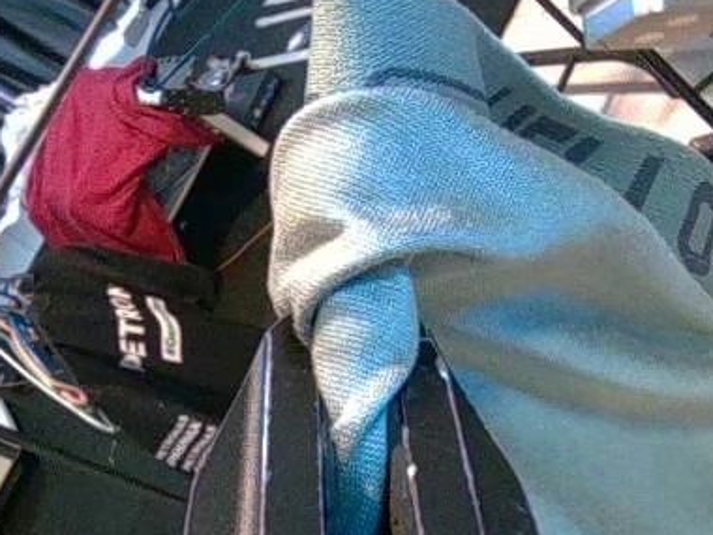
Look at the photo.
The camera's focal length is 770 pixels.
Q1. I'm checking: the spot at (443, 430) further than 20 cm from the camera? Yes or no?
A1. No

